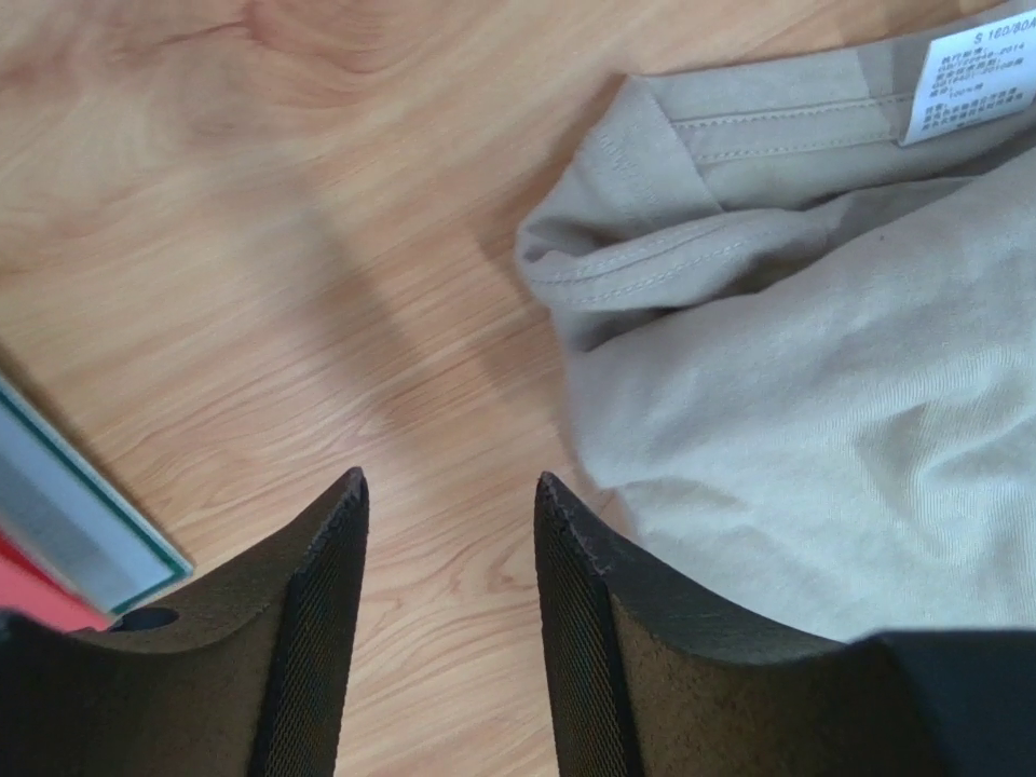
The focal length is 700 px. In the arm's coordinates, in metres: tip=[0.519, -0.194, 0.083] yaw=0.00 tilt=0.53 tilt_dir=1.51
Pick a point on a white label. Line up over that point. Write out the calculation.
White label: pixel (987, 63)
Going straight down, the gripper lands at: (444, 388)
Error right in the picture ≈ 0.135 m
Error up in the picture ≈ 0.090 m
Picture right, in the arm's axes = (cos(yaw), sin(yaw)) = (cos(0.00), sin(0.00)) = (1.000, 0.000)
Picture up, in the arm's axes = (-sin(yaw), cos(yaw)) = (0.000, 1.000)
Move = error right · picture right + error up · picture up = 0.135 · (1.000, 0.000) + 0.090 · (0.000, 1.000) = (0.135, 0.090) m
Goal = tip + move = (0.519, -0.194) + (0.135, 0.090) = (0.654, -0.104) m
Length of the move = √(0.135² + 0.090²) = 0.162 m
Lined up already (within 0.02 m)? 0.162 ≥ 0.02, so no
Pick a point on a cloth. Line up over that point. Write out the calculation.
Cloth: pixel (839, 298)
Going straight down, the gripper lands at: (444, 388)
Error right in the picture ≈ 0.088 m
Error up in the picture ≈ 0.037 m
Picture right, in the arm's axes = (cos(yaw), sin(yaw)) = (cos(0.00), sin(0.00)) = (1.000, 0.000)
Picture up, in the arm's axes = (-sin(yaw), cos(yaw)) = (0.000, 1.000)
Move = error right · picture right + error up · picture up = 0.088 · (1.000, 0.000) + 0.037 · (0.000, 1.000) = (0.088, 0.037) m
Goal = tip + move = (0.519, -0.194) + (0.088, 0.037) = (0.607, -0.157) m
Length of the move = √(0.088² + 0.037²) = 0.095 m
Lined up already (within 0.02 m)? 0.095 ≥ 0.02, so no
